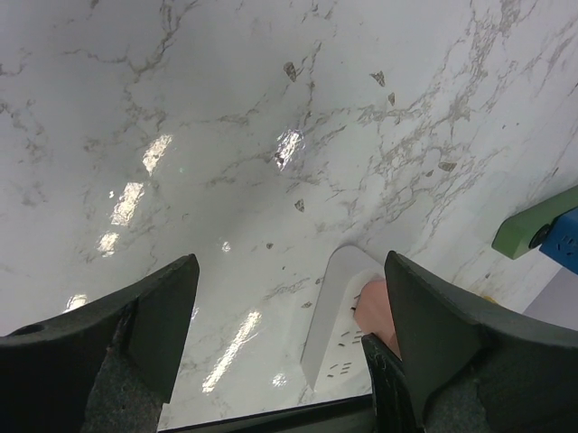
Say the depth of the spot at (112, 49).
Roughly 13.5 cm.
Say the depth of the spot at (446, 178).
Roughly 31.1 cm.
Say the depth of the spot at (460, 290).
Roughly 10.2 cm.
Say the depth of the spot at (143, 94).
Roughly 14.8 cm.
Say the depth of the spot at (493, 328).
Roughly 7.2 cm.
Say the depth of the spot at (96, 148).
Roughly 15.0 cm.
